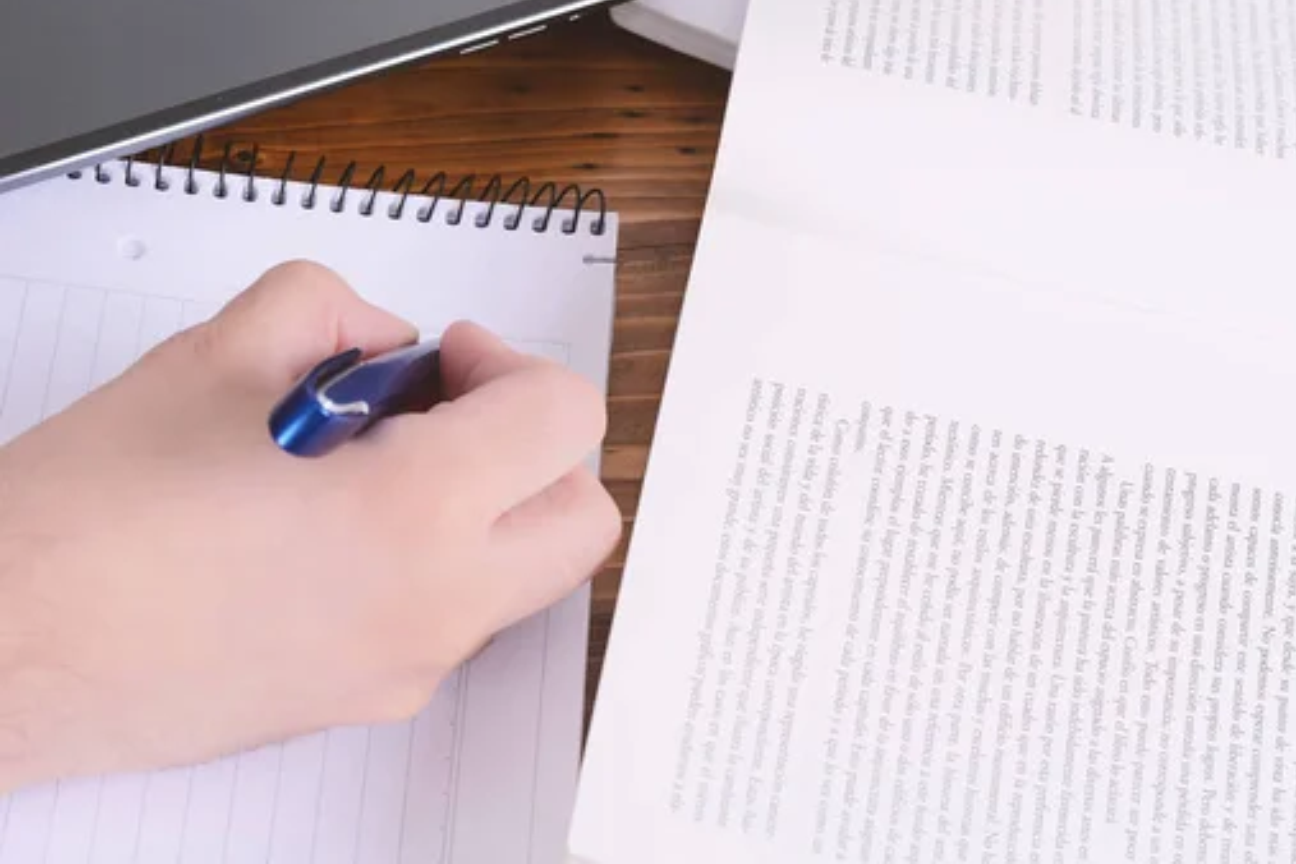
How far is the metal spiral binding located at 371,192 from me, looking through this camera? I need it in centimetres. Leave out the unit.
71.5

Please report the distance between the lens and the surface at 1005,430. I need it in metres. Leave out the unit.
0.676

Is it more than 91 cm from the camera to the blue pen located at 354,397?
No.

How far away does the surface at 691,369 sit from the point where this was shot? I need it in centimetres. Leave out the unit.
67.5

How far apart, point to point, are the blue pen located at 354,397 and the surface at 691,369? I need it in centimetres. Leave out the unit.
10.7

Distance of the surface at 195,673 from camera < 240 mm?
No.

